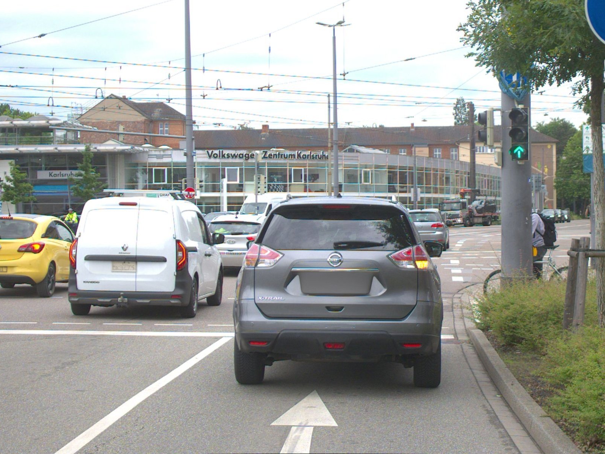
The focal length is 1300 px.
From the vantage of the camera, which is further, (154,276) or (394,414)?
(154,276)

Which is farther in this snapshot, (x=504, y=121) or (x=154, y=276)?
(x=504, y=121)

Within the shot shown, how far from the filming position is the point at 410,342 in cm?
1039

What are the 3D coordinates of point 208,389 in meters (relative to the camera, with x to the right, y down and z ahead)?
(-0.82, 1.41, 11.35)

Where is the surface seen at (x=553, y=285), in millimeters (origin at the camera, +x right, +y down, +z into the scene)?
(3249, 753, 16762)

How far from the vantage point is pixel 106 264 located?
18.1 meters

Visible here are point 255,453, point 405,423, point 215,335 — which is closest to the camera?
point 255,453

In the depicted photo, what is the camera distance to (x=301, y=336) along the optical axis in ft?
34.1

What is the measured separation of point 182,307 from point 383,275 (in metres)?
8.14

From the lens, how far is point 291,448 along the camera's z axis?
8520 millimetres

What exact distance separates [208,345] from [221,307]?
6.11m

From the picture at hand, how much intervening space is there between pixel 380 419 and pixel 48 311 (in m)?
10.8

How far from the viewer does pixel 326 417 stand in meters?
9.81

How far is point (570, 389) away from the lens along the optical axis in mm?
9630

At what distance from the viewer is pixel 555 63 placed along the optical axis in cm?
1138

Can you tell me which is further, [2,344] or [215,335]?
[215,335]

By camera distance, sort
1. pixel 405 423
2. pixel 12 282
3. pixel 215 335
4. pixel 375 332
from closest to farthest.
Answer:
pixel 405 423
pixel 375 332
pixel 215 335
pixel 12 282

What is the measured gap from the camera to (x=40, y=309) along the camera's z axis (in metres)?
20.2

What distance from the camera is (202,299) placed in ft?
61.7

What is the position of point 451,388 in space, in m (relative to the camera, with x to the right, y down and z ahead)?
(1.28, 1.38, 11.18)

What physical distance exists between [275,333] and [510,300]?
580 centimetres

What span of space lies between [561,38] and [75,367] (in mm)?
5651

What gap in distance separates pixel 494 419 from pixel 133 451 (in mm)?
2942
